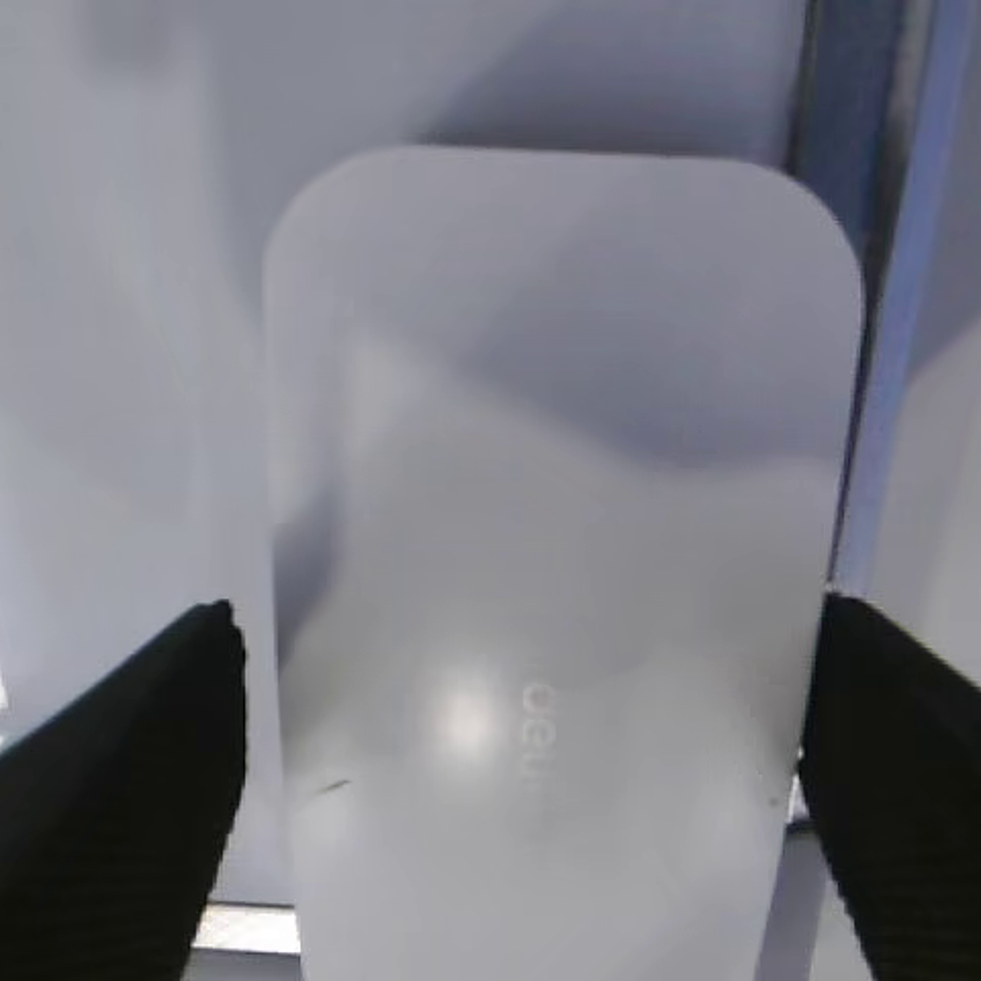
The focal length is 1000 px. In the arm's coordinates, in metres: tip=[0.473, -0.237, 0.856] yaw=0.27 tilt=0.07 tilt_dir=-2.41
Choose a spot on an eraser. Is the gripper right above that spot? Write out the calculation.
Eraser: at (554, 554)
Where the gripper would land: (518, 663)
Gap right in the image ~ 0.005 m
Gap up in the image ~ 0.017 m
Image right, in the arm's axes = (cos(yaw), sin(yaw)) = (cos(0.27), sin(0.27)) = (0.964, 0.267)
Image up, in the arm's axes = (-sin(yaw), cos(yaw)) = (-0.267, 0.964)
Move = gap right * image right + gap up * image up = 0.005 * (0.964, 0.267) + 0.017 * (-0.267, 0.964) = (0.000, 0.018) m
Goal = tip + move = (0.473, -0.237) + (0.000, 0.018) = (0.473, -0.219) m
Distance to move = sqrt(0.000**2 + 0.018**2) = 0.018 m
Lined up (within 0.02 m)? 0.018 < 0.02, so yes
